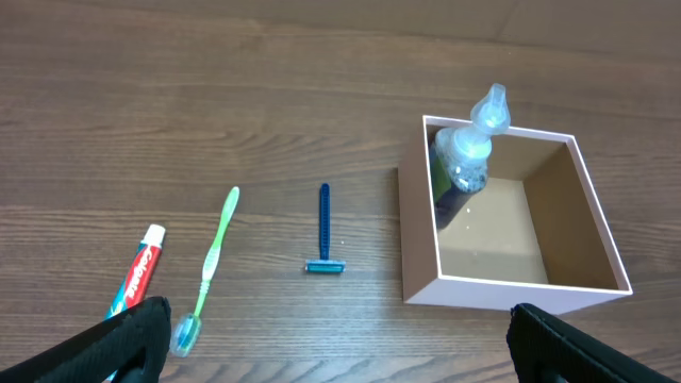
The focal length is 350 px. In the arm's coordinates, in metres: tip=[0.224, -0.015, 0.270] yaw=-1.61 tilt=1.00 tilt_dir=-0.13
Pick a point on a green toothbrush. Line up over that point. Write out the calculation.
Green toothbrush: at (187, 330)
Where the gripper would land: (297, 372)
Offset right in the image ≈ -0.107 m
Offset up in the image ≈ 0.034 m
Image right, in the arm's axes = (cos(yaw), sin(yaw)) = (cos(-1.61), sin(-1.61)) = (-0.039, -0.999)
Image up, in the arm's axes = (-sin(yaw), cos(yaw)) = (0.999, -0.039)
Move = offset right · image right + offset up · image up = -0.107 · (-0.039, -0.999) + 0.034 · (0.999, -0.039) = (0.038, 0.106) m
Target = tip + move = (0.224, -0.015) + (0.038, 0.106) = (0.262, 0.091) m
Distance to move = √(0.038² + 0.106²) = 0.113 m
Already lined up (within 0.02 m)? 0.113 ≥ 0.02, so no
